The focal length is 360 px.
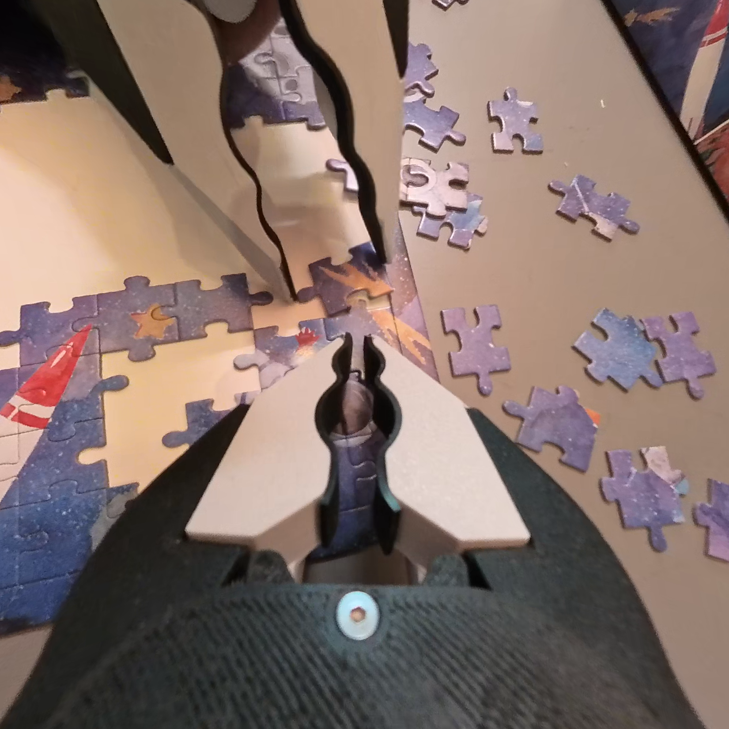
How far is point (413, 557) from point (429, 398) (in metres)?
0.040

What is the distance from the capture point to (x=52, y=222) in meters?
0.161

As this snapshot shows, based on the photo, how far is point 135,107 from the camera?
10.3cm

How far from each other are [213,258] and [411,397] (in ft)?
0.393

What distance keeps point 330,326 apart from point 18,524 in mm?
141

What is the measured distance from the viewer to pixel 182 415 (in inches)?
5.76

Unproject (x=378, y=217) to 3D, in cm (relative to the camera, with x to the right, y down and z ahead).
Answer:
(0.6, -5.9, 14.3)

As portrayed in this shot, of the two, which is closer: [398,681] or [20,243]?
[398,681]

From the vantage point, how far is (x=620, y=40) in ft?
0.718

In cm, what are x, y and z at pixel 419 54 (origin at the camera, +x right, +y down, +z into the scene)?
(3.1, -17.3, 20.2)

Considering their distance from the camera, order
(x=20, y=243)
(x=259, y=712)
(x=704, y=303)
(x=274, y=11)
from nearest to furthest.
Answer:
(x=259, y=712)
(x=274, y=11)
(x=20, y=243)
(x=704, y=303)

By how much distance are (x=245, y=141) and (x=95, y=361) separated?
127mm

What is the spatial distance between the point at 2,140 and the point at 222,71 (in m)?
0.146

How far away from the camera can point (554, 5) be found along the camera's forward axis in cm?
22.2

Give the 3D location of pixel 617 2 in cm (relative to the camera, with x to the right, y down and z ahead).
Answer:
(15.1, -21.6, 21.8)

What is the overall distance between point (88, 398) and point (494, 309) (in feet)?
0.589

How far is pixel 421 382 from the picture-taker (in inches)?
4.10

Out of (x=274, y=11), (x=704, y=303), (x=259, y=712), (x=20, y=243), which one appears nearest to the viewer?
(x=259, y=712)

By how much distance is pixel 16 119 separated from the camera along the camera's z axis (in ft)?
0.562

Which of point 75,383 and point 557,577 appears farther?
point 75,383

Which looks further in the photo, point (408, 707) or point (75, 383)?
point (75, 383)

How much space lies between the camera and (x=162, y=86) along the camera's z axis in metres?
0.102

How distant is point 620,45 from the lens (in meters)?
0.218
